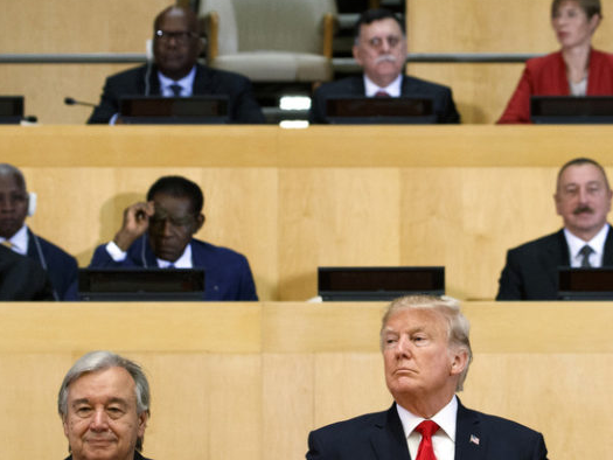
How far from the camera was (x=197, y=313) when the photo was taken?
29.0 feet

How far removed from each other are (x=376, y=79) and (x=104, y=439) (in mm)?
6431

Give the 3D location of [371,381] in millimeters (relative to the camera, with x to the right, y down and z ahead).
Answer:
(174, 402, 8753)

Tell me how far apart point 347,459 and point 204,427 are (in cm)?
228

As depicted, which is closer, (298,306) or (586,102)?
(298,306)

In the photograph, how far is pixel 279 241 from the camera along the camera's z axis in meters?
11.7

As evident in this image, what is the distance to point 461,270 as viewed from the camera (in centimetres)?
1162

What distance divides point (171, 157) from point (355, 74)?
3.89 metres

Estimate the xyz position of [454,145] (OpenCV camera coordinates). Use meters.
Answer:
(0.53, -0.30, 11.84)

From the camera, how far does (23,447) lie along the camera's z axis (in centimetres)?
861

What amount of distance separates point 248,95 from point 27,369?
4.45 metres

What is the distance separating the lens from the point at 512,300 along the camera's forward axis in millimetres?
10084

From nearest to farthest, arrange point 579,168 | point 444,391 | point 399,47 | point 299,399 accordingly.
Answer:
point 444,391 → point 299,399 → point 579,168 → point 399,47

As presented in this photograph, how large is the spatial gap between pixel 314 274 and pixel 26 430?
3.10m

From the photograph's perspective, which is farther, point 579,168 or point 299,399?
point 579,168

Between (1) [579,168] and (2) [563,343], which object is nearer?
(2) [563,343]

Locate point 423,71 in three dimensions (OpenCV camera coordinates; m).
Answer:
(0.51, -0.69, 14.42)

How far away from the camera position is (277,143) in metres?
11.8

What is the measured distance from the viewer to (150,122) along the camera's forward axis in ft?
39.6

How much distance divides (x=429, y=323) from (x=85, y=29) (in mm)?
8636

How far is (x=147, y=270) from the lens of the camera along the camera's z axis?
361 inches

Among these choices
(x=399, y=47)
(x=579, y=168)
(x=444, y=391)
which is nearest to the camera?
(x=444, y=391)

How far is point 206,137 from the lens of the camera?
11.9 meters
